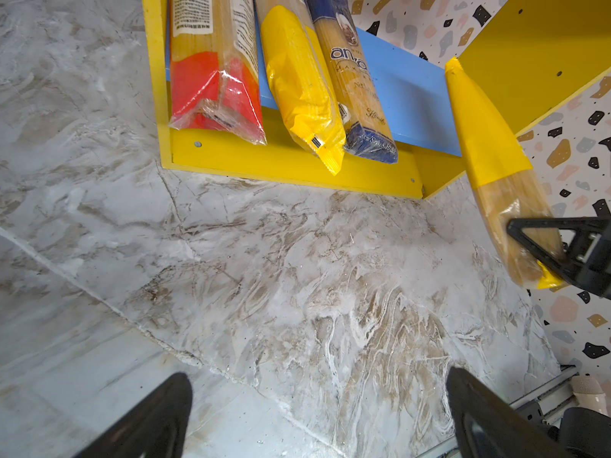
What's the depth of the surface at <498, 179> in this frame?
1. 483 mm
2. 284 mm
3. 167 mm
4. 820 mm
2. 284 mm

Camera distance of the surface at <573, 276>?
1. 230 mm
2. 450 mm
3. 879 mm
1. 230 mm

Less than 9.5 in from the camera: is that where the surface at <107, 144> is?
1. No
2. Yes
1. No

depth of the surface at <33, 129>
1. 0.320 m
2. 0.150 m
1. 0.320 m

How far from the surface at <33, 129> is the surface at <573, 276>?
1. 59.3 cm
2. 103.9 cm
1. 59.3 cm

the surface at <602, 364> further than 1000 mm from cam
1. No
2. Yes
1. No

